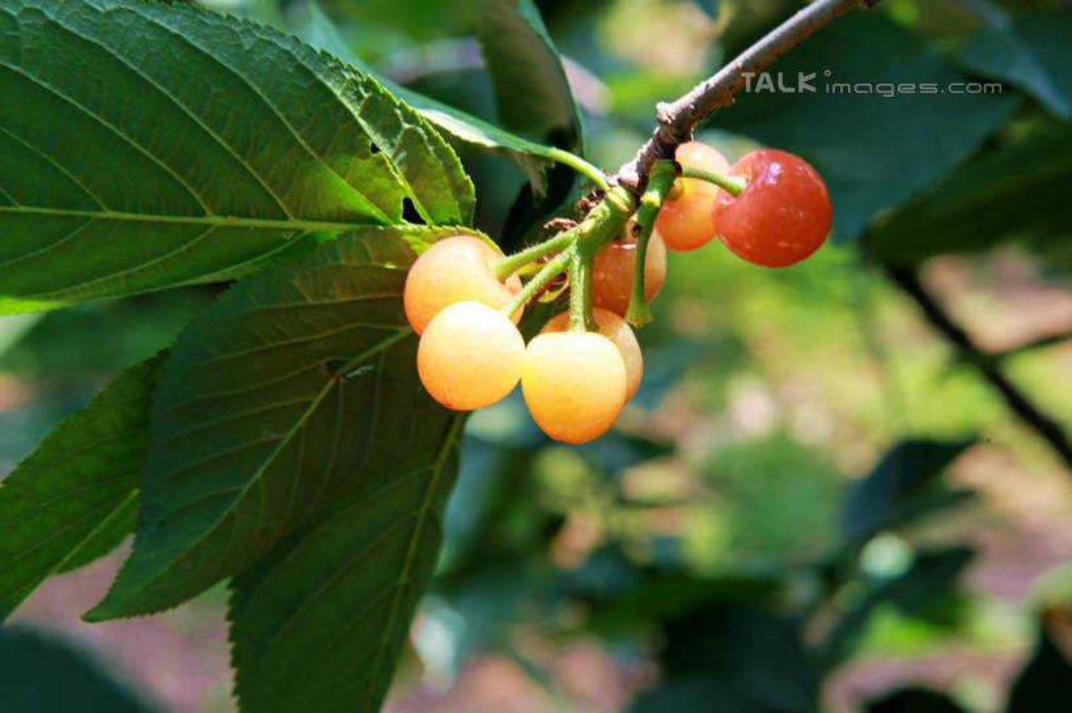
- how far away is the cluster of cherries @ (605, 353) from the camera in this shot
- 22.3 cm.
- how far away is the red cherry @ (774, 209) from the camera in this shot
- 23.9 cm.
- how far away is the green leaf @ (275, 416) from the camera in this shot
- 25.1 cm.
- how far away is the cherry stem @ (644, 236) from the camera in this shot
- 23.6 cm.
